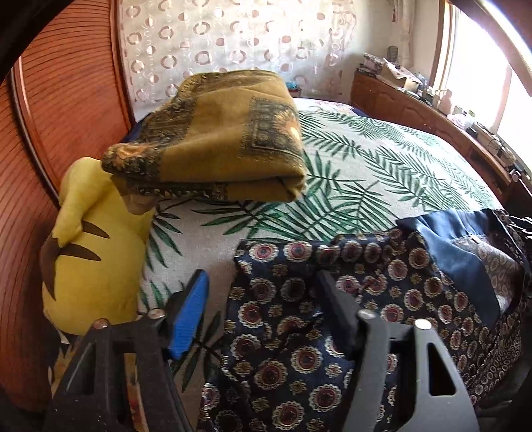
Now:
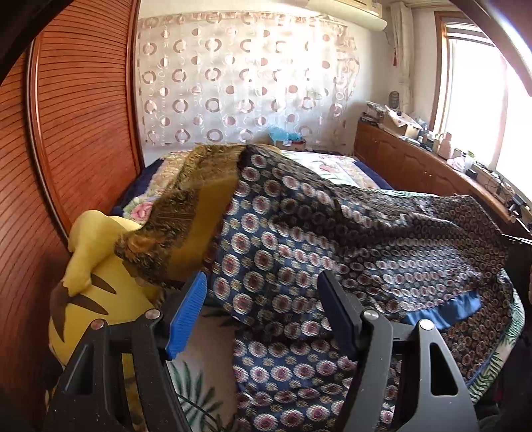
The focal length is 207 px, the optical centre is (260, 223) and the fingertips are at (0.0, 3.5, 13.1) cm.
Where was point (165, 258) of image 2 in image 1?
[158, 155]
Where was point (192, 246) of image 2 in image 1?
[189, 142]
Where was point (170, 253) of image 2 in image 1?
[164, 150]
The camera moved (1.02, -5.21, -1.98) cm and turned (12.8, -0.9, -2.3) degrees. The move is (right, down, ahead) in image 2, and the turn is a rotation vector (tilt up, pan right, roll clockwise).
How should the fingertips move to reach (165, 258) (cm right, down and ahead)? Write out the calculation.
In image 1: (158, 155)
Lens distortion: too large to triangulate
Depth: about 16.3 cm
Right of the camera: about -8.2 cm
Down from the camera: about 3.0 cm
From the fingertips = (right, down, depth) - fingertips = (-8.2, 3.0, 16.3) - (0.0, 3.5, 13.1) = (-8.2, -0.5, 3.2) cm
Between the fingers? no
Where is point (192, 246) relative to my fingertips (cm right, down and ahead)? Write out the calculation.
In image 1: (189, 142)
Lens distortion: too large to triangulate
Depth: about 17.7 cm
Right of the camera: about -6.1 cm
Down from the camera: about 2.0 cm
From the fingertips = (right, down, depth) - fingertips = (-6.1, 2.0, 17.7) - (0.0, 3.5, 13.1) = (-6.1, -1.5, 4.6) cm
Between the fingers? no
